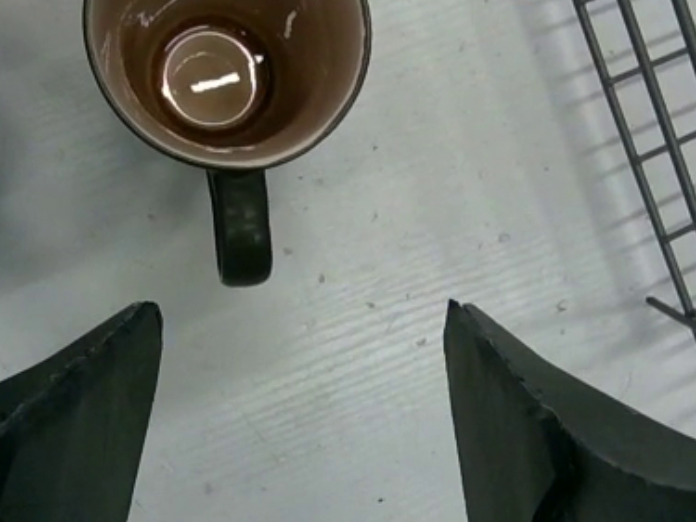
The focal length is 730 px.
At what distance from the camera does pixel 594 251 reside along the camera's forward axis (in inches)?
11.01

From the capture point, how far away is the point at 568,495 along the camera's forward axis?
0.270 ft

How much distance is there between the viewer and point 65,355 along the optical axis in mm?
115

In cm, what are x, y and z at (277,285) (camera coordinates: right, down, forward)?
(-2.5, 0.8, 25.2)

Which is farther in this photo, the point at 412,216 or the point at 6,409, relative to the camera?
the point at 412,216

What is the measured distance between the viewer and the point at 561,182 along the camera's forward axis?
0.902 ft

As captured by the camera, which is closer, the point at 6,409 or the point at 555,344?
the point at 6,409

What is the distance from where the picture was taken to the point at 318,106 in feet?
0.62

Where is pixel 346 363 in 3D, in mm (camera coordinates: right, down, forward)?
(-1, 36, 259)

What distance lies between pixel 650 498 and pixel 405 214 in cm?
20.1

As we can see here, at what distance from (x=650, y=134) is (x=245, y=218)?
0.18 meters

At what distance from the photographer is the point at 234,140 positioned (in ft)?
0.78

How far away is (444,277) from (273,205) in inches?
2.67

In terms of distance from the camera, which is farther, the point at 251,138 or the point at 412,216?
the point at 412,216

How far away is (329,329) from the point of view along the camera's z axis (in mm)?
257

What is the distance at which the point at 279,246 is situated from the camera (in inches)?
9.88

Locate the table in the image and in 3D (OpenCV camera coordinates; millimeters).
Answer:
(379,340), at (11, 28, 261)

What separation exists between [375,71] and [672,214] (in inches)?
5.20

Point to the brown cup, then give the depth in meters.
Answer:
(227,15), 0.232 meters
